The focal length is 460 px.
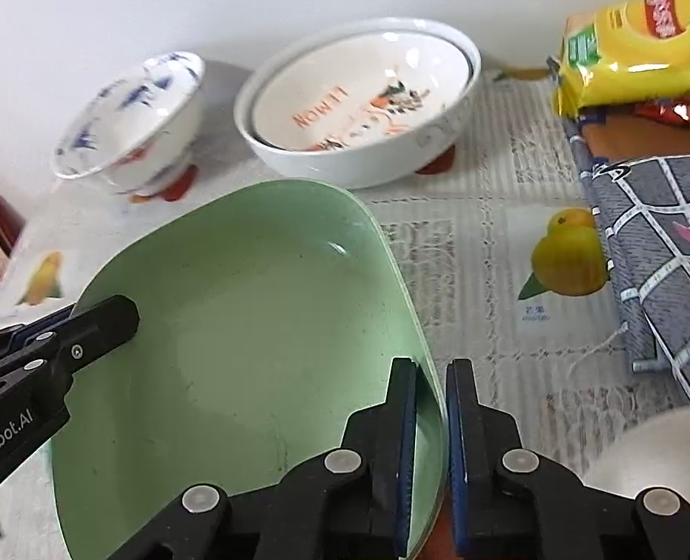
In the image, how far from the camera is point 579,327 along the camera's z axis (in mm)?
244

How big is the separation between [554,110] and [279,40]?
28.4cm

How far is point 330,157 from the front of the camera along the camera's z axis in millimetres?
287

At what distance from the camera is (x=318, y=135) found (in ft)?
1.259

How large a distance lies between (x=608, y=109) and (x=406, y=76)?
184mm

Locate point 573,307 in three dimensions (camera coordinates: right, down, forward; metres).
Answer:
(0.137, 0.018, 0.252)

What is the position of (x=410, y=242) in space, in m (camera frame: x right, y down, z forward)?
(0.044, -0.026, 0.309)

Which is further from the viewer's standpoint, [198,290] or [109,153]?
[109,153]

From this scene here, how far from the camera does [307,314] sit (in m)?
0.167

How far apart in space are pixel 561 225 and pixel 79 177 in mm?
389

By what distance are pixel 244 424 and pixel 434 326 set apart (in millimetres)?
149

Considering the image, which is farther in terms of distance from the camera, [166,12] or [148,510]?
[166,12]

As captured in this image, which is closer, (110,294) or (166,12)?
(110,294)

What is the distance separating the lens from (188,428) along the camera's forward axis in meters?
0.163

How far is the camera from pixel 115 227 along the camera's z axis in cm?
41.9

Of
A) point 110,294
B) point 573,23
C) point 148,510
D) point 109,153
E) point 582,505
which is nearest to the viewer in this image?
point 582,505

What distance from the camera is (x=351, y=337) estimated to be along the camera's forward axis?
0.159 metres

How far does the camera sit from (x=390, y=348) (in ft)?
0.494

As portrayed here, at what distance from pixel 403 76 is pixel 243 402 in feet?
1.094

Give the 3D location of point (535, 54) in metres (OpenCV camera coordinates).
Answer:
(0.184, -0.228, 0.390)

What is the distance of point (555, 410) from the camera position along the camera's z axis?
223 mm

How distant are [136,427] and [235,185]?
0.900 feet

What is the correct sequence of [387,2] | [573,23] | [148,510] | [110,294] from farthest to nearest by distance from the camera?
[387,2] → [573,23] → [110,294] → [148,510]
